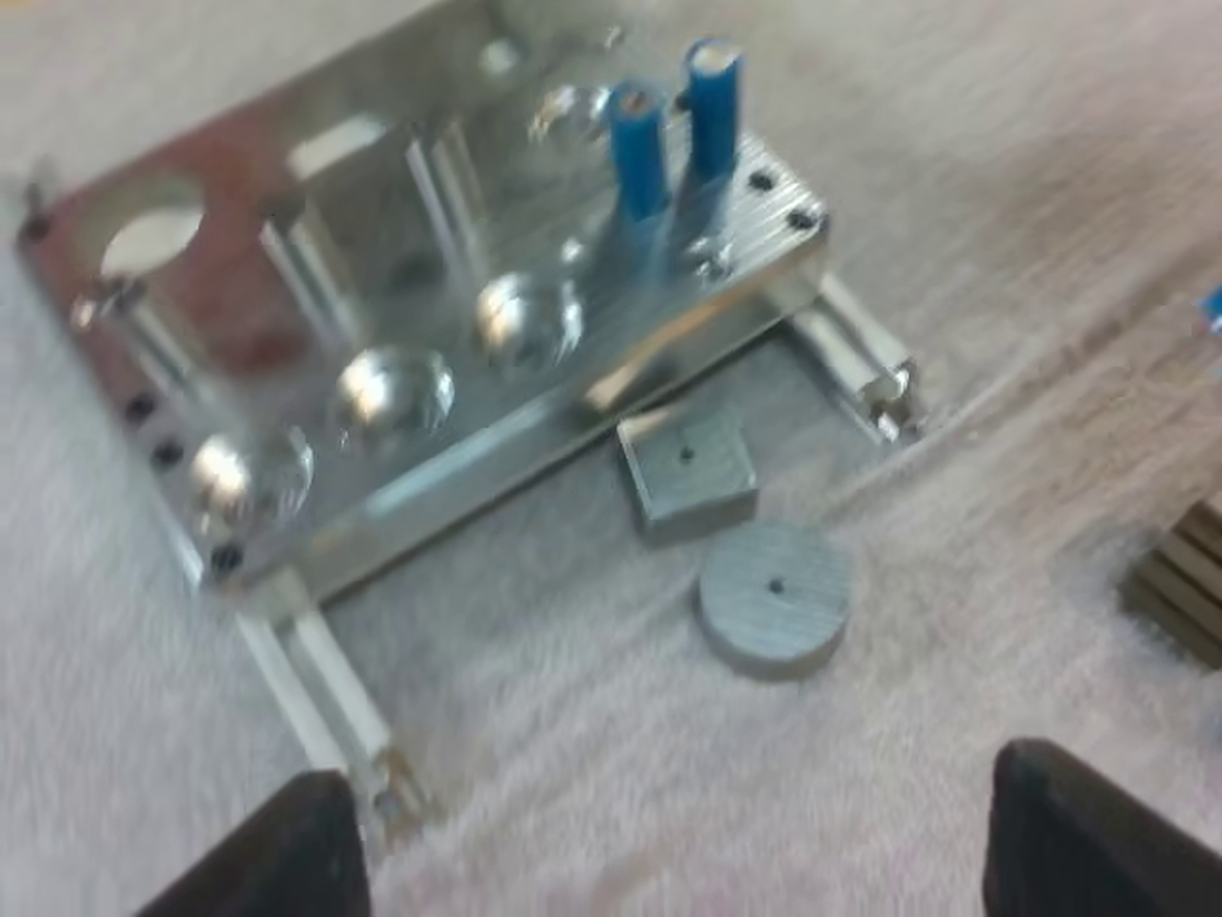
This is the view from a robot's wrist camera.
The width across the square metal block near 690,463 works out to 1.6 inches.
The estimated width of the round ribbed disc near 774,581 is 1.9 inches.
